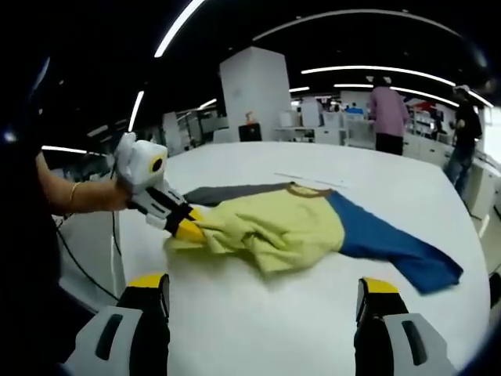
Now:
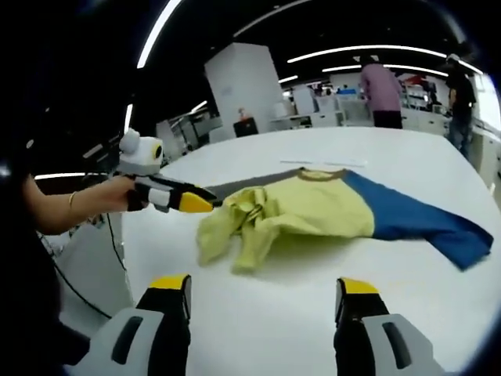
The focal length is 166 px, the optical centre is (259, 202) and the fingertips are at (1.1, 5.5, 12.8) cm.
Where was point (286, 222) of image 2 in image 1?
[268, 233]
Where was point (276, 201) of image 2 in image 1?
[263, 212]
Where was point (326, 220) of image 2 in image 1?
[304, 234]
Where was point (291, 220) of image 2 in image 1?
[273, 231]
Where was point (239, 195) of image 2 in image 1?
[231, 201]
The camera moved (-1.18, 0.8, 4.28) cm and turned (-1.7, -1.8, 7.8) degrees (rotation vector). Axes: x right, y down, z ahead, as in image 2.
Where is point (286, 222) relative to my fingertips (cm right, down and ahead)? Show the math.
Same point in image 1: (268, 233)
Lens distortion: small
Without the rotation = (268, 233) rotated by (1.7, 1.8, -7.8) degrees = (277, 226)
Shift in x = 277 − 286 = -9 px, too small to triangulate
Estimated depth ≈ 19.4 cm
Right of the camera = (x − centre x) × depth / focal length = (286 − 259) × 19.4 / 166 = 3.2 cm
Down from the camera = (y − centre y) × depth / focal length = (222 − 202) × 19.4 / 166 = 2.3 cm
Offset = (right, down, depth) − fingertips = (3.2, 2.3, 19.4) − (1.1, 5.5, 12.8) = (2.1, -3.2, 6.6) cm
If I closed now, would that point be between the fingertips? no
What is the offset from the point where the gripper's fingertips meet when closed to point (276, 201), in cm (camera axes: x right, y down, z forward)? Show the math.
Same point in image 1: (263, 212)
Lens distortion: small
Without the rotation = (263, 212) rotated by (1.7, 1.8, -7.8) degrees = (269, 206)
Shift in x = 269 − 276 = -7 px, too small to triangulate
Estimated depth ≈ 28.0 cm
Right of the camera = (x − centre x) × depth / focal length = (276 − 259) × 28.0 / 166 = 2.9 cm
Down from the camera = (y − centre y) × depth / focal length = (201 − 202) × 28.0 / 166 = -0.2 cm
Offset = (right, down, depth) − fingertips = (2.9, -0.2, 28.0) − (1.1, 5.5, 12.8) = (1.8, -5.7, 15.2) cm
If I closed now, would that point be between the fingertips? no
